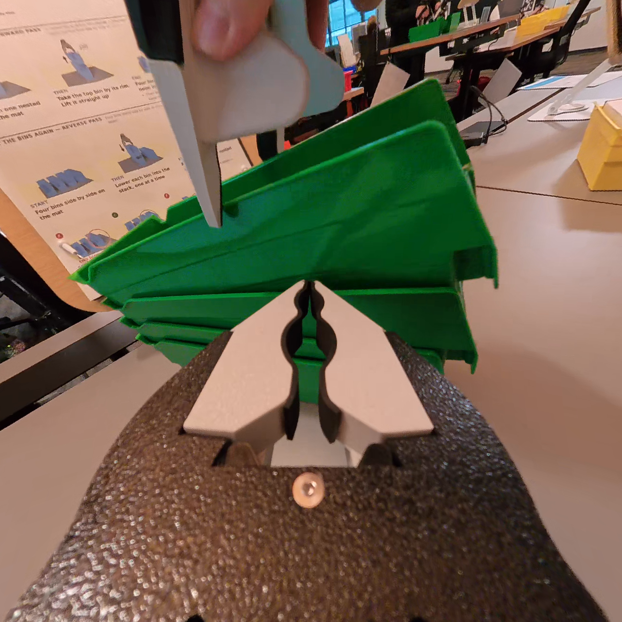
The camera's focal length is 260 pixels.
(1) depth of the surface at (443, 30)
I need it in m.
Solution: about 2.494 meters
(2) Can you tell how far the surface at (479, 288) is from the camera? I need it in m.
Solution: about 0.361 meters
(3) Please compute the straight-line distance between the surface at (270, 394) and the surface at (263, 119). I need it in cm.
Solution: about 10.7 centimeters
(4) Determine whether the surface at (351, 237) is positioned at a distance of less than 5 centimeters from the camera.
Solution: no
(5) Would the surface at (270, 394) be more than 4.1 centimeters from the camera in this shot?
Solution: yes
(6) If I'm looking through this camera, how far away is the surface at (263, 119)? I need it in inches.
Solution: about 4.2 inches
